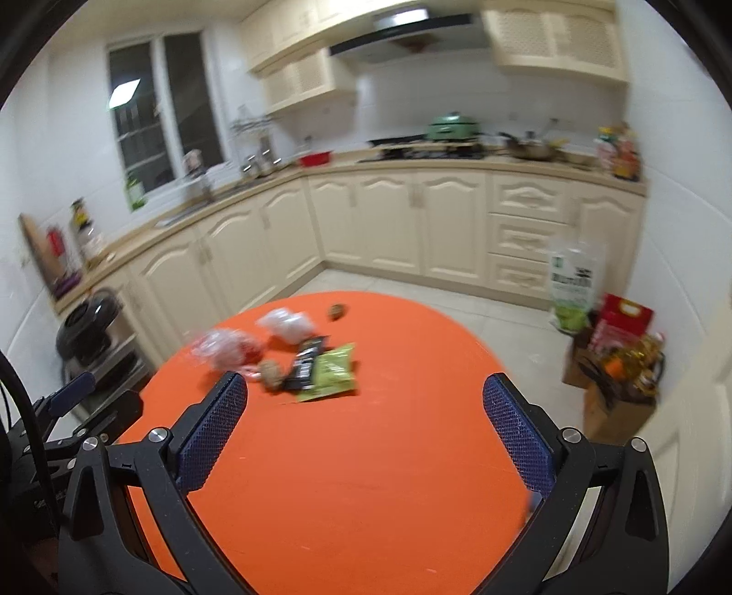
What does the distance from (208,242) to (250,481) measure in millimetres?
1346

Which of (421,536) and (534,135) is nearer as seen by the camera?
(421,536)

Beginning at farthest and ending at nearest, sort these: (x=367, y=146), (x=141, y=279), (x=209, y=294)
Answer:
(x=367, y=146) → (x=209, y=294) → (x=141, y=279)

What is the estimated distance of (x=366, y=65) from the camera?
153.7cm

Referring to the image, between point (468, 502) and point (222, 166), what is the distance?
7.379 feet

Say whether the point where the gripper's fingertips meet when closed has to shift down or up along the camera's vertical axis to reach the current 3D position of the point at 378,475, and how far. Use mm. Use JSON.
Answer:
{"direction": "down", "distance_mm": 132}

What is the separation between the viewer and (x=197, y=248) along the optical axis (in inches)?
48.96

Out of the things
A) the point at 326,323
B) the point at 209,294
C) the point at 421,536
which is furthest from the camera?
the point at 209,294

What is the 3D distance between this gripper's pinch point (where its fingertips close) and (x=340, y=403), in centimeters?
20.2

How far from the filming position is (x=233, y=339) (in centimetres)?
35.7

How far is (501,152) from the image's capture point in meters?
1.275

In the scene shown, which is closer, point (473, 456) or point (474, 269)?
point (473, 456)

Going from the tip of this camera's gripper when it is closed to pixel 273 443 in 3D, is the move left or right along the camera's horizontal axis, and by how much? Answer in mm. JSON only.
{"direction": "left", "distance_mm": 100}

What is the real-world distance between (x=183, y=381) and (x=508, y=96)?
1.964 metres

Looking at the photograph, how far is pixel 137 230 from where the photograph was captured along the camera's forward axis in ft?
4.245

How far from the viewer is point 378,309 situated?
44.9 cm

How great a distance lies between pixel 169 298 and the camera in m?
1.154

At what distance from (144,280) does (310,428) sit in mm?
1228

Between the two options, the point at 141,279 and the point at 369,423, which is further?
the point at 141,279

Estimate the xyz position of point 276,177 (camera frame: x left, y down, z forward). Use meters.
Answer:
(0.560, -0.770, 1.662)

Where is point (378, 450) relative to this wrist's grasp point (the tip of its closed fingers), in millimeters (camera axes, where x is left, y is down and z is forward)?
(-14, 116, 122)

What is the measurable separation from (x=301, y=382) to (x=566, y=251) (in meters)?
1.258

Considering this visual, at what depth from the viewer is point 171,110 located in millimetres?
1345

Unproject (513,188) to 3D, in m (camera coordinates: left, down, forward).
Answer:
(-0.690, -0.496, 1.103)

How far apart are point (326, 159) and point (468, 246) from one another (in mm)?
1163

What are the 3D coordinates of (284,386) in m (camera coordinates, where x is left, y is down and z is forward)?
(0.100, 0.114, 0.337)

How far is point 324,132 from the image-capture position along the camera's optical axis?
2033mm
